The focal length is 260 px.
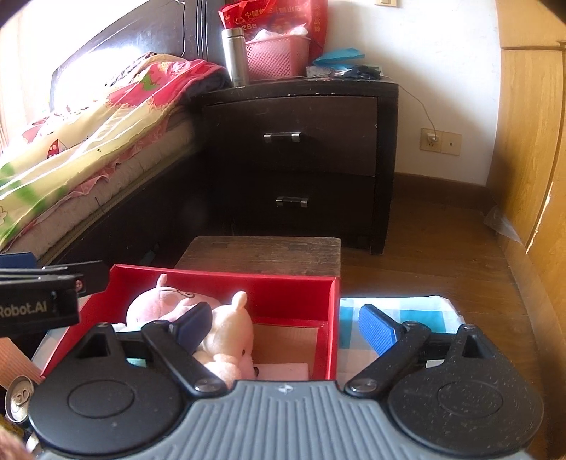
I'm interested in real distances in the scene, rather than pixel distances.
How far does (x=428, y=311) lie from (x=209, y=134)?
669mm

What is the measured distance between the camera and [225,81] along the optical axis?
0.67 m

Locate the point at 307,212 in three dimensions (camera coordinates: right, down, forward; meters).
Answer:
(0.063, -0.094, 0.731)

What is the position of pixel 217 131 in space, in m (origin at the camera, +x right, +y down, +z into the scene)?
(-0.186, -0.312, 0.655)

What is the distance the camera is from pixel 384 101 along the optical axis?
0.49 meters

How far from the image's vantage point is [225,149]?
2.227ft

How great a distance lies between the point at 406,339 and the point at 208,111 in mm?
716

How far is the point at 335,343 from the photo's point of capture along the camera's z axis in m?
0.19

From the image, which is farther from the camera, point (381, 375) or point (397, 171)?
point (397, 171)

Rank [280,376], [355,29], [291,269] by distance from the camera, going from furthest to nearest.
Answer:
[355,29]
[291,269]
[280,376]

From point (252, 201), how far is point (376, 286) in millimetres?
428

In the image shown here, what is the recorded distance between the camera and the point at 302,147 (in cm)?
61.1

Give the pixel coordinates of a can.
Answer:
[19,396]

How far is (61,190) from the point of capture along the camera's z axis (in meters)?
0.33

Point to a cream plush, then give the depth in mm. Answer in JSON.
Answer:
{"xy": [230, 336], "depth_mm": 201}

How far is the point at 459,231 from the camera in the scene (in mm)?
802

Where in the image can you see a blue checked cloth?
(400,315)

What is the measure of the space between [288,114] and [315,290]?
0.47 metres

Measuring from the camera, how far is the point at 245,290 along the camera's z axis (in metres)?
0.27

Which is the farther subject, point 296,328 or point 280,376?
point 296,328
